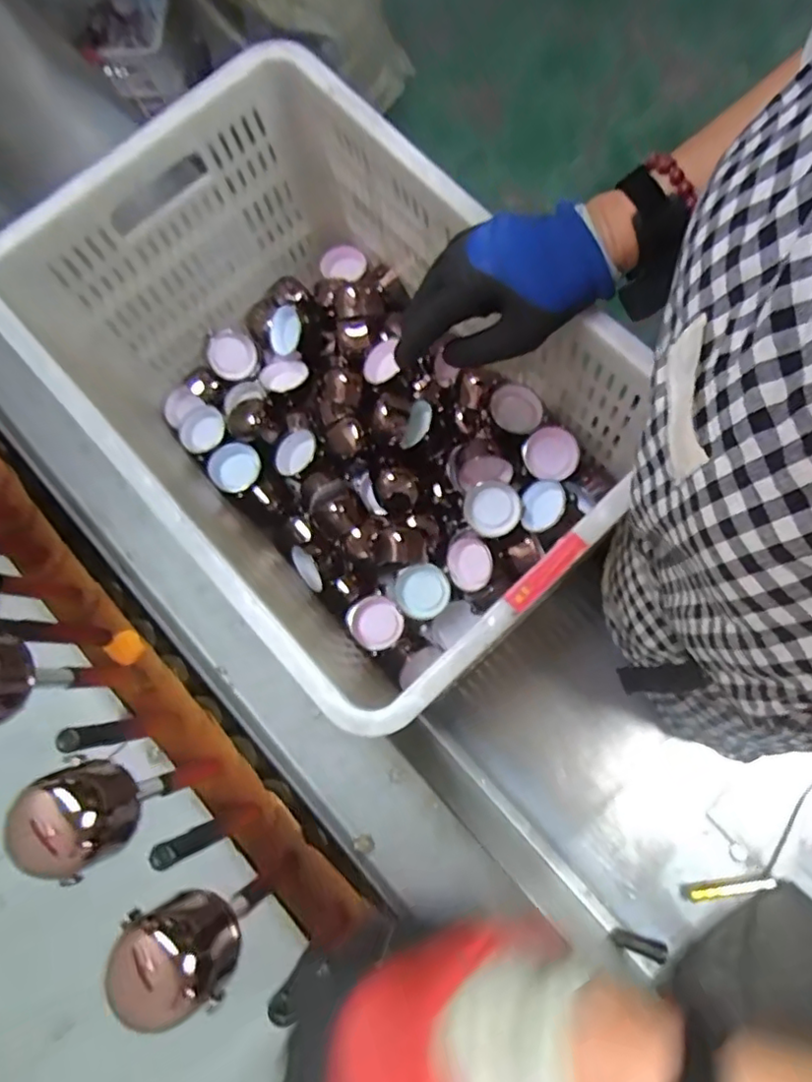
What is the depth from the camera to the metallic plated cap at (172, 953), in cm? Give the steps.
Edges: (177, 894), (176, 1028)
True size across the view: about 7.4 cm
Size in the image = sqrt((177 - 176)^2 + (1028 - 894)^2) = 134 px
Focal length: about 600 px
Distance from the camera = focal length * true size / size in the image = 600 * 7.4 / 134 = 33.1 cm
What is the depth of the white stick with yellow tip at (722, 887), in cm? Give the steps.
Edges: (680, 895), (776, 886)
True size across the view: about 10.6 cm
Size in the image = sqrt((776 - 680)^2 + (895 - 886)^2) = 96 px
Distance from the camera = focal length * true size / size in the image = 600 * 10.6 / 96 = 66.2 cm
